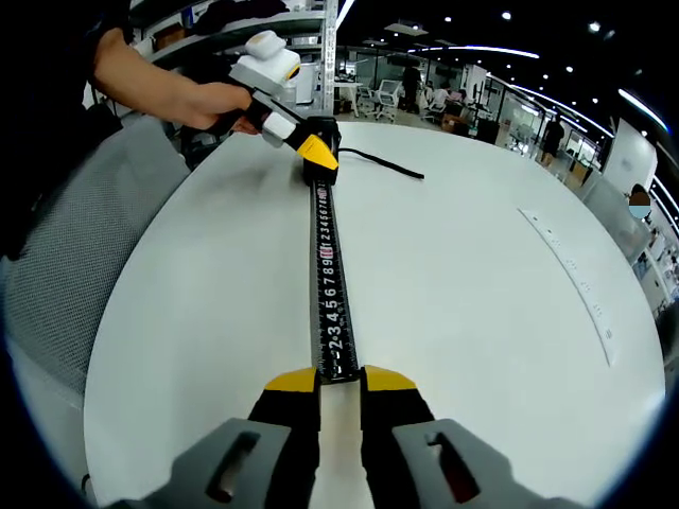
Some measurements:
What's the depth to point (x=492, y=281)?

0.187 metres

What's the depth to point (x=511, y=368)?

0.128 metres

What's the depth to point (x=435, y=386)?

0.125 metres

What's the depth to point (x=249, y=403)?

0.113 metres

What's the depth to point (x=440, y=198)?

0.282 metres

